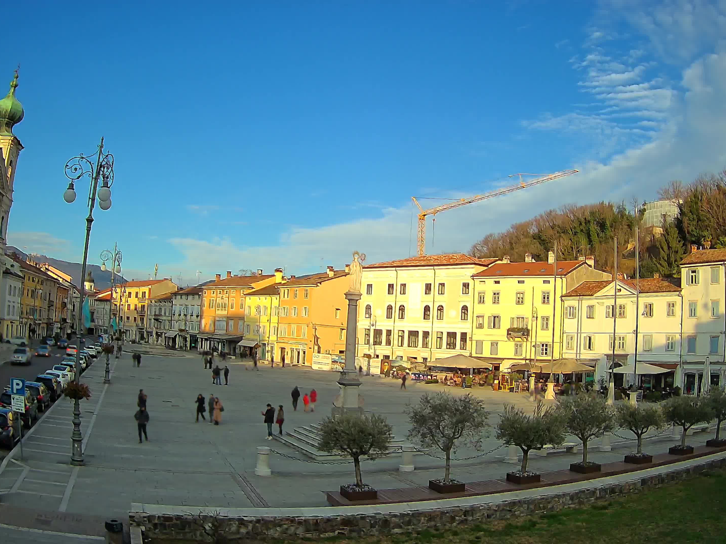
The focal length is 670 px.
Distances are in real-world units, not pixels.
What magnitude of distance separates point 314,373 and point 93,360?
19734 millimetres

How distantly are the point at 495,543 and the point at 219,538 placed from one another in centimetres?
546

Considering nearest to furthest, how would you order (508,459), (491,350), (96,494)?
(96,494) → (508,459) → (491,350)

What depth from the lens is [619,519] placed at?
15.2m

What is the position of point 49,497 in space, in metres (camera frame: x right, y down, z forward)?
(-7.01, 5.05, 15.37)

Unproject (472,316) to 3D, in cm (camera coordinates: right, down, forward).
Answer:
(1063, 430, 6453)

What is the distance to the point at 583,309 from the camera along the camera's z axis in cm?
5700

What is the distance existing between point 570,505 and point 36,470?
13.8 meters

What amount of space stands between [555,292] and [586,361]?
6228 mm

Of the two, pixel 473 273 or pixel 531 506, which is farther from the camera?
pixel 473 273

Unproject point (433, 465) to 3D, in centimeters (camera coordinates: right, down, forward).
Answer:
(224, 611, 2117)

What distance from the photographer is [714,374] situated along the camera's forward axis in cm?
4774

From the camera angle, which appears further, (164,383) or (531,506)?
(164,383)

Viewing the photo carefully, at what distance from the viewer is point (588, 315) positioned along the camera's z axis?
56.6m

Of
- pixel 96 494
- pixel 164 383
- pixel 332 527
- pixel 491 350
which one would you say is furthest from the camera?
pixel 491 350

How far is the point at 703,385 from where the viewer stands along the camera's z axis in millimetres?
46488

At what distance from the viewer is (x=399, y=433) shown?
26851mm

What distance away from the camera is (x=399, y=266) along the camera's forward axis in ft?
231

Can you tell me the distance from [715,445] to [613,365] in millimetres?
20501

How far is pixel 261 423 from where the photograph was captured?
3001 centimetres

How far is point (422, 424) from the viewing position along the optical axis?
17199 millimetres

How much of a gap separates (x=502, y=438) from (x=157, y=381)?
3376cm

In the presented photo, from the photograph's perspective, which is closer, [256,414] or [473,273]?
[256,414]
